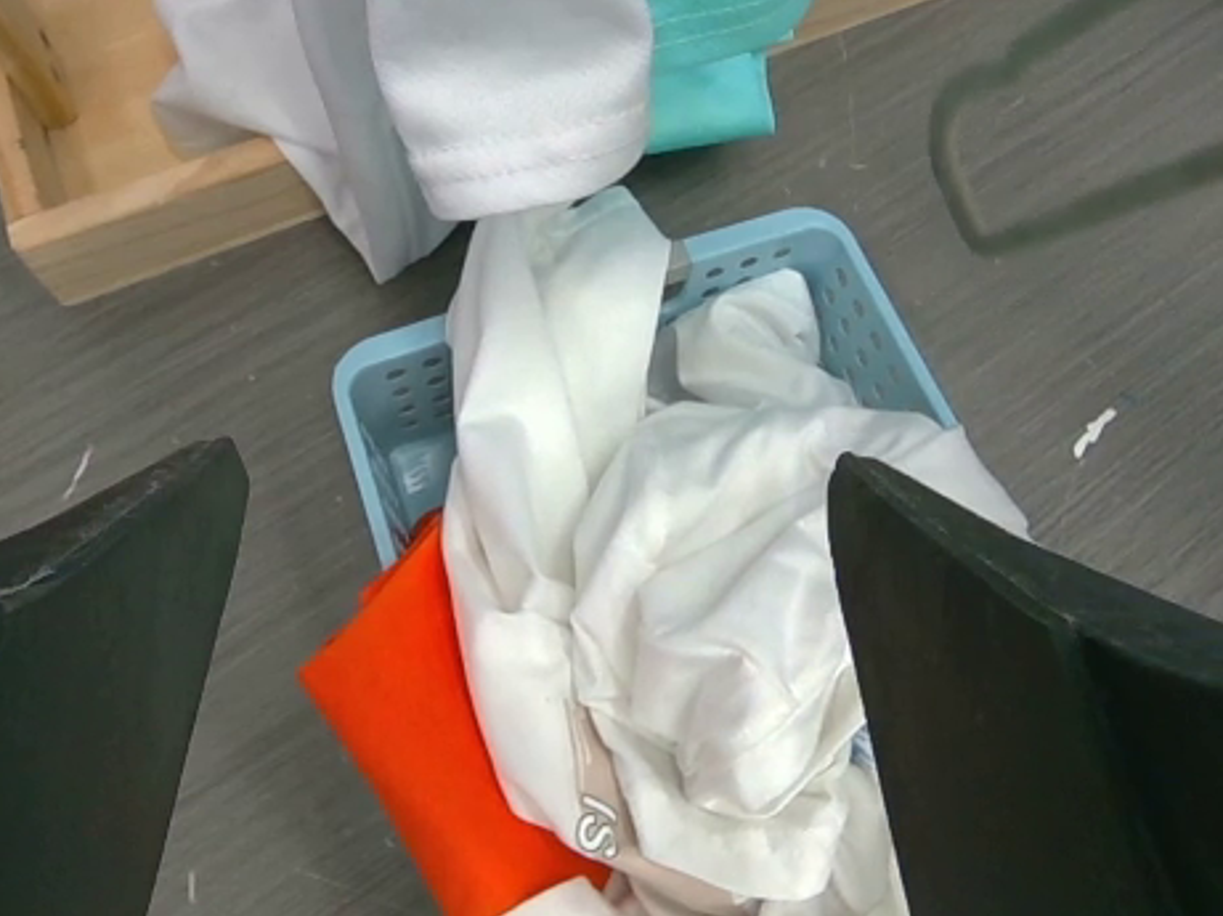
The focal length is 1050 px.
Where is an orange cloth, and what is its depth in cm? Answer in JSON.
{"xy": [386, 681], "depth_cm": 30.8}
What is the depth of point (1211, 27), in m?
0.565
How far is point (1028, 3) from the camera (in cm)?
56.8
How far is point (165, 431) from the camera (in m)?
0.456
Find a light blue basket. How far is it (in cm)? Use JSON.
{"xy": [393, 388], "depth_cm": 40.3}
